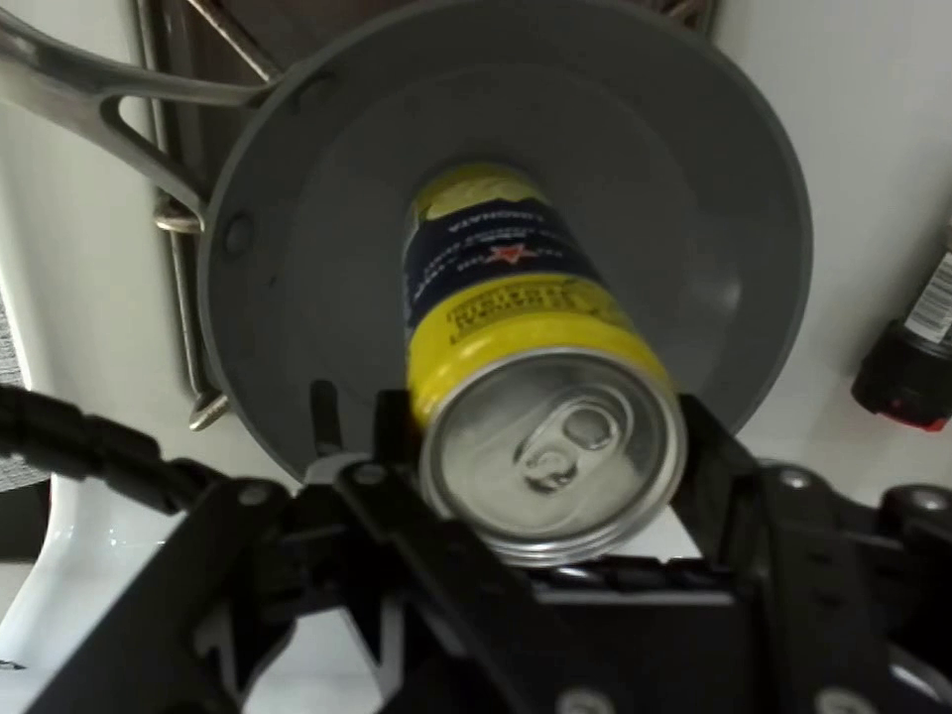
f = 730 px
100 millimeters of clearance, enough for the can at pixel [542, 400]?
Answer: yes
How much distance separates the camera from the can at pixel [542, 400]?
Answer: 149 millimeters, roughly.
